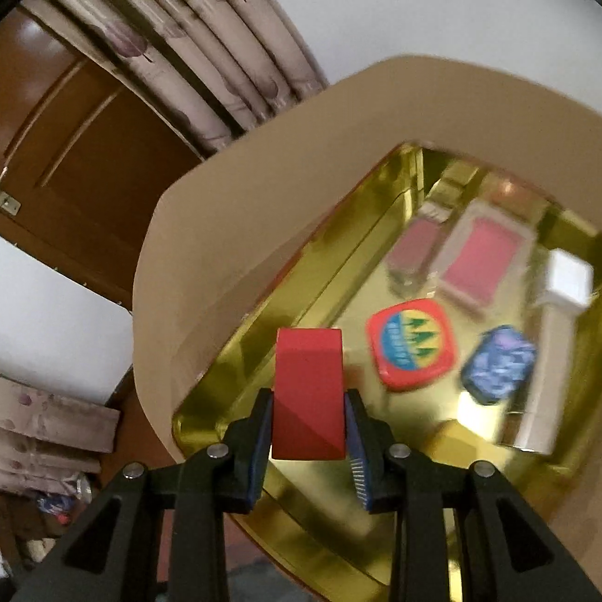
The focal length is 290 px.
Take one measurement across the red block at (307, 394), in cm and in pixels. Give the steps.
Real span ≈ 2.9 cm
Edge pixels: (273, 394), (343, 394)
Apparent span = 343 - 273 = 70 px
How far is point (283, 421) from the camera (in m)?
0.109
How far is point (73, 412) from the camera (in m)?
1.085
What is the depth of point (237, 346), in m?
0.185
